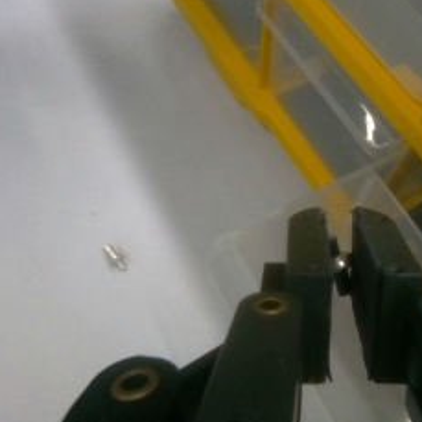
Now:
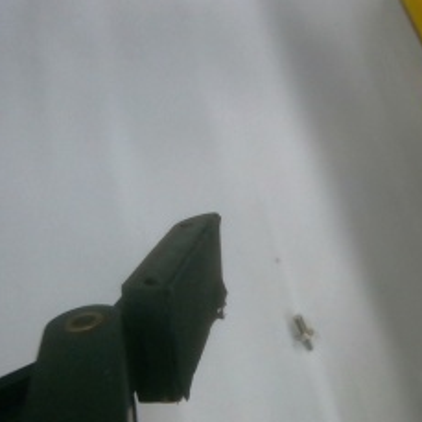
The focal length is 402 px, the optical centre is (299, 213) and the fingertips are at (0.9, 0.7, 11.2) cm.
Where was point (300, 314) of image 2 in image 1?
[109, 243]
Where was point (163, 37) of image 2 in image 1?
out of view
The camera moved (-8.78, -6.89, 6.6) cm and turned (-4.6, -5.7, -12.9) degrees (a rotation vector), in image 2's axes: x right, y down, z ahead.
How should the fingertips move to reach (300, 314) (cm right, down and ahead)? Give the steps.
In image 1: (109, 243)
Lens distortion: small
With the camera's turn undone = (109, 243) rotated by (4.6, 5.7, 12.9) degrees = (157, 173)
Shift in x = 157 − 300 = -143 px
Pixels from centre = 157 − 299 = -142 px
Depth = (focal length × move right − pixels from centre × move ahead) / shift = (402 × (-8.78) − (-142) × 6.6) / (-143) = (-3529.56 − (-937.2)) / (-143) = -2592.36 / (-143) = 18.1 cm
Right of the camera = (x − centre x) × depth / focal length = (300 − 299) × 18.1 / 402 = 0.0 cm
Down from the camera = (y − centre y) × depth / focal length = (314 − 213) × 18.1 / 402 = 4.5 cm
From the fingertips = (right, down, depth) − fingertips = (0.0, 4.5, 18.1) − (0.9, 0.7, 11.2) = (-0.9, 3.8, 6.9) cm
Is that point where the fingertips would close? no
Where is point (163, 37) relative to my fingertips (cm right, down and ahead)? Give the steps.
In image 1: out of view, so can't triangulate
Estimated depth ≈ 22.9 cm
Right of the camera = (x − centre x) × depth / focal length = (163 − 299) × 22.9 / 402 = -7.7 cm
Down from the camera = (y − centre y) × depth / focal length = (37 − 213) × 22.9 / 402 = -10.0 cm
From the fingertips = (right, down, depth) − fingertips = (-7.7, -10.0, 22.9) − (0.9, 0.7, 11.2) = (-8.6, -10.7, 11.7) cm
Is that point where the fingertips would close? no
